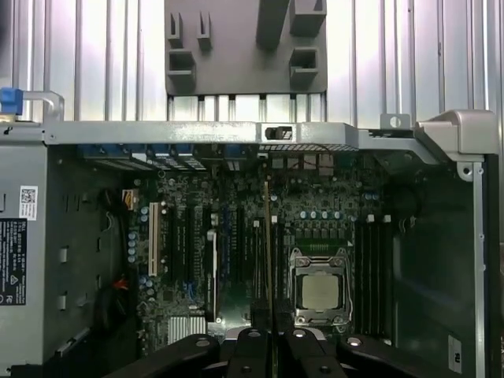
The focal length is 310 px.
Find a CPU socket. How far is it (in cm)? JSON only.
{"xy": [319, 279], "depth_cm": 37.3}
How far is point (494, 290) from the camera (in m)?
0.23
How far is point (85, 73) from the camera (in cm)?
39.9
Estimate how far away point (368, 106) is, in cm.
40.5
